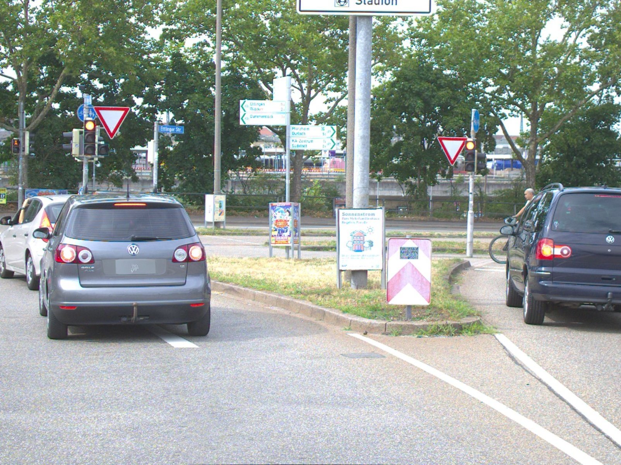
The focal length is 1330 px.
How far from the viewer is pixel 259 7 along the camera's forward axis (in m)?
53.4

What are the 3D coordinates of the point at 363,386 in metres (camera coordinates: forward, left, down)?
(10.98, -0.44, 1.26)

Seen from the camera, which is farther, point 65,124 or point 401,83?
point 401,83

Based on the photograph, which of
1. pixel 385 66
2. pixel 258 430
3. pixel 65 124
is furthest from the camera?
pixel 385 66

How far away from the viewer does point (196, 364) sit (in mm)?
12391

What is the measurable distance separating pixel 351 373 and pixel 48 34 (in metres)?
43.2

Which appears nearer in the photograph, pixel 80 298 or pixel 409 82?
pixel 80 298

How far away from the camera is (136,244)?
45.1 ft

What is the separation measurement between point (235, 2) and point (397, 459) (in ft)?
155

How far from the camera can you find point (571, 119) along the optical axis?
62154mm

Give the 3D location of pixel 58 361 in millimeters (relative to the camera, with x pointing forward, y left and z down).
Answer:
(12718, 2412, 1230)

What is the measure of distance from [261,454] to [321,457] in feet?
1.22

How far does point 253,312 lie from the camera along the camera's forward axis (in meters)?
17.6

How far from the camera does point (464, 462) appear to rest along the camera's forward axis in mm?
7959

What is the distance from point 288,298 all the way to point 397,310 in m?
3.02

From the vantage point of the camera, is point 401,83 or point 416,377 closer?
point 416,377

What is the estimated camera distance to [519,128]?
62.3m

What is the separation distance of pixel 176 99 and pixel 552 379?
44.8m

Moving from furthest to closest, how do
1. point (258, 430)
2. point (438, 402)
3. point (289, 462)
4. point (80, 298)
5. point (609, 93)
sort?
point (609, 93), point (80, 298), point (438, 402), point (258, 430), point (289, 462)

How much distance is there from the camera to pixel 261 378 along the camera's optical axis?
11568 mm

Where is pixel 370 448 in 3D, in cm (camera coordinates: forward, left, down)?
(848, -38, 137)

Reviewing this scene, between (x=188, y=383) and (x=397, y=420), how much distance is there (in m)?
2.38

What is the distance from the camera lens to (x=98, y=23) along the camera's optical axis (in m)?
49.5
